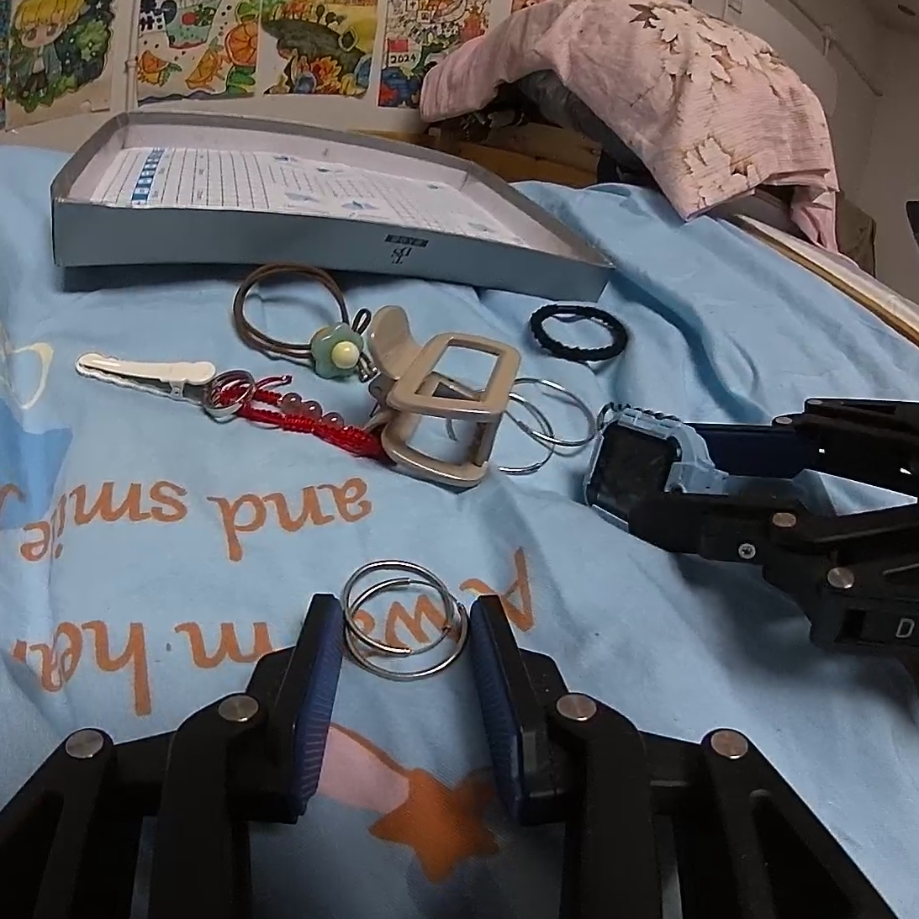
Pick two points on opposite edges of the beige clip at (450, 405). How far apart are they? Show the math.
Real span ≈ 4.2 cm
Edge pixels: (373, 381), (499, 421)
Span in pixels = sqrt((499 - 373)^2 + (421 - 381)^2) = 132 px
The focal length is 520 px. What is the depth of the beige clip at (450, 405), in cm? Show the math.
Depth = focal length * real span / span in pixels = 520 * 4.2 / 132 = 16.5 cm
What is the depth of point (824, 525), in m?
0.10
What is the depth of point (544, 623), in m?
0.12
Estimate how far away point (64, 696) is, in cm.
7.9
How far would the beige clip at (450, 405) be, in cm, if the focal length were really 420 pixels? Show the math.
Depth = focal length * real span / span in pixels = 420 * 4.2 / 132 = 13.4 cm
